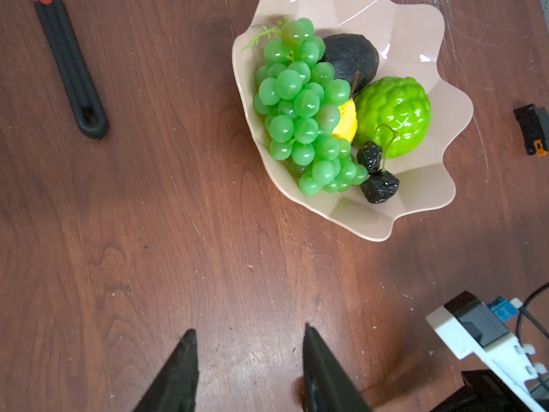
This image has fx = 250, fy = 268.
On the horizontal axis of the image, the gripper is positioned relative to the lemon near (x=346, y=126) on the left.
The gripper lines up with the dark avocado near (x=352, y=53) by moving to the right.
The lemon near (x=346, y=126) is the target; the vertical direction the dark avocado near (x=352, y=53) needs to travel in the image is down.
